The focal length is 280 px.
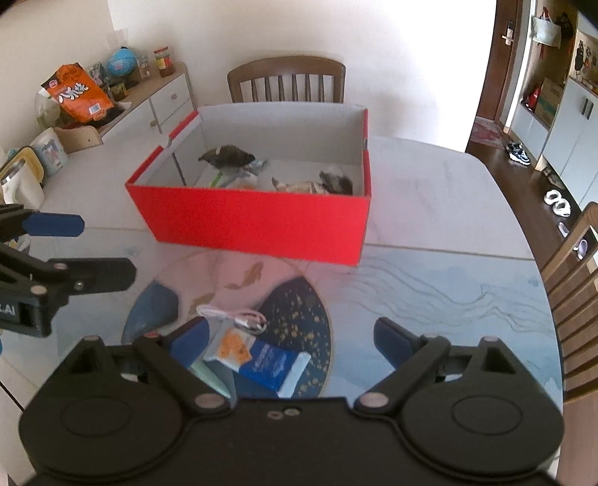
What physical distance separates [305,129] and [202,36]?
920mm

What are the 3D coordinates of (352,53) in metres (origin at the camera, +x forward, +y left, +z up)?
(0.851, -0.230, 0.780)

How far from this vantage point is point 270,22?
30.85 inches

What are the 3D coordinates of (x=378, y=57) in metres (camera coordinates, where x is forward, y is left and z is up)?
(0.843, -0.331, 0.768)

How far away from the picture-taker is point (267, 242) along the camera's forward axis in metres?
0.314

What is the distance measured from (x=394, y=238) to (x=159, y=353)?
0.324 metres

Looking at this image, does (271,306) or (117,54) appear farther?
(117,54)

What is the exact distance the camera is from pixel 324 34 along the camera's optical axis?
80.3cm

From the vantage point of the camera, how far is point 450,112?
3.120 ft

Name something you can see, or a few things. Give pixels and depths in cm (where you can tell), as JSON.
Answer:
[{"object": "patterned mat", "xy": [430, 292], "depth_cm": 29.4}, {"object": "white cable", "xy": [239, 318]}, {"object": "sideboard", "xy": [157, 101], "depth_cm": 84.1}, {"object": "orange snack bag", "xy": [79, 94], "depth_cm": 51.4}, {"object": "blue-and-orange packet", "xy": [262, 359], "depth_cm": 24.8}]

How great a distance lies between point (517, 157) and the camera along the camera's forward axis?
170.7 centimetres

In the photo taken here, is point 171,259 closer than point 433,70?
Yes

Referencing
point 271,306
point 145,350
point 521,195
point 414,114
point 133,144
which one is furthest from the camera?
point 521,195

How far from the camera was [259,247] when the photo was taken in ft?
1.075

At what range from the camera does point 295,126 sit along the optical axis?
401 millimetres

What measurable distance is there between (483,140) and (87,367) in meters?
2.784

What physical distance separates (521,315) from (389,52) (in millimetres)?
1024

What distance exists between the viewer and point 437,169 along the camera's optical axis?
43.3 centimetres
